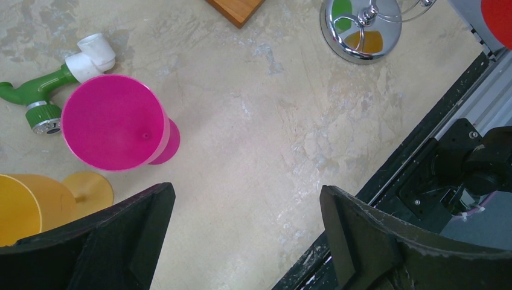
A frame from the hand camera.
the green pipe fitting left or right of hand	left
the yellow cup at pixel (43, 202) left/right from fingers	left: 0.17 metres
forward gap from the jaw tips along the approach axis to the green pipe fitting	0.19 metres
